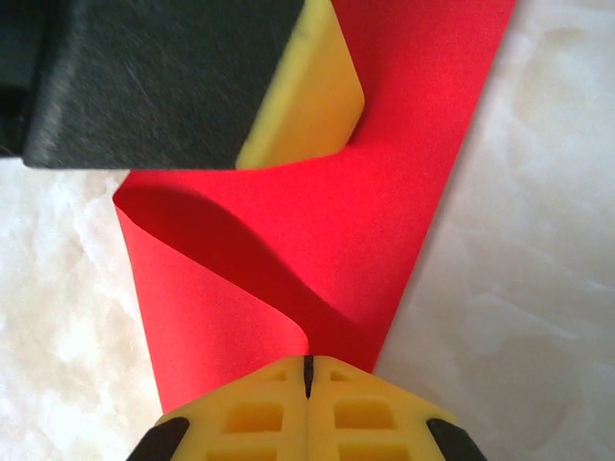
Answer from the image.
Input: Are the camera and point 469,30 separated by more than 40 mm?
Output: Yes.
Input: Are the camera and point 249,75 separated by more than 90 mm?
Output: No.
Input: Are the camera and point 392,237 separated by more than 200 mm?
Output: No.
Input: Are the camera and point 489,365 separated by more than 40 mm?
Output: Yes.
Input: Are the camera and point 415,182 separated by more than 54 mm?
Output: Yes.
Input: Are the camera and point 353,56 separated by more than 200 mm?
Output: No.
